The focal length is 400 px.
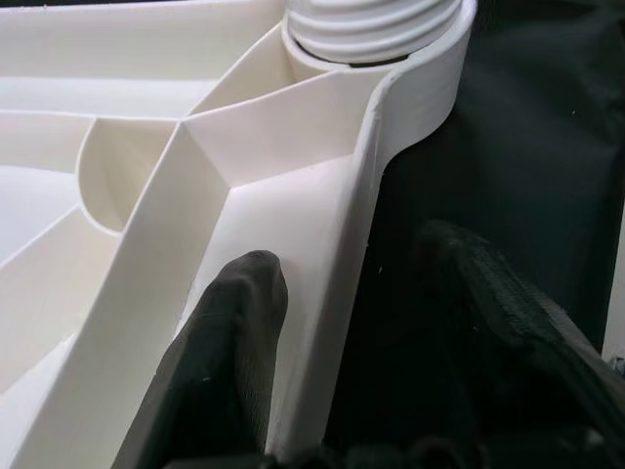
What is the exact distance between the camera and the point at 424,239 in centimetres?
9.4

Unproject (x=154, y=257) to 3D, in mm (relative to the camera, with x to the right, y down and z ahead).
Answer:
(-51, 8, 126)

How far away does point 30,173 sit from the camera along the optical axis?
19.2 centimetres

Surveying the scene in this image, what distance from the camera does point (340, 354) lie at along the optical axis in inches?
3.76

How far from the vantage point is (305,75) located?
0.471ft

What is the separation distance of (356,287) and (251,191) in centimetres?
6.7

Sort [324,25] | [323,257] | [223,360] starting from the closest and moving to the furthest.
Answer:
[223,360]
[323,257]
[324,25]

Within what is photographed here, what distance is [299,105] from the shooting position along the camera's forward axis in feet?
0.442

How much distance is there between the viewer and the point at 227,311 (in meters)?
0.069

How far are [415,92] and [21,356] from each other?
0.521 feet

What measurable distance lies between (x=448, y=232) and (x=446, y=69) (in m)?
0.070

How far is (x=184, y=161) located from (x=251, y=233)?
0.113ft

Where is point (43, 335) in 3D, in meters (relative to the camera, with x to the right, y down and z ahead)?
(-0.094, 0.035, 0.137)

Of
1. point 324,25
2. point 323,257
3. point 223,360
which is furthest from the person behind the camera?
point 324,25

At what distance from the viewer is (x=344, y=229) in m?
0.091

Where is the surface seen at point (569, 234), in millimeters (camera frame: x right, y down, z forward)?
(78, 0, 122)

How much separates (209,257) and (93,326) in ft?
0.154

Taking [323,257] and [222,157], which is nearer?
[323,257]

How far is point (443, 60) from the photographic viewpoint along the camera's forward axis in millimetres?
125

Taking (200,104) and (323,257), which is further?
(200,104)

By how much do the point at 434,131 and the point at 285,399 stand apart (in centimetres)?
11.8

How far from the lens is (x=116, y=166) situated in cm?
15.1

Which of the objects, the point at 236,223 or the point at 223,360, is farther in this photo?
the point at 236,223
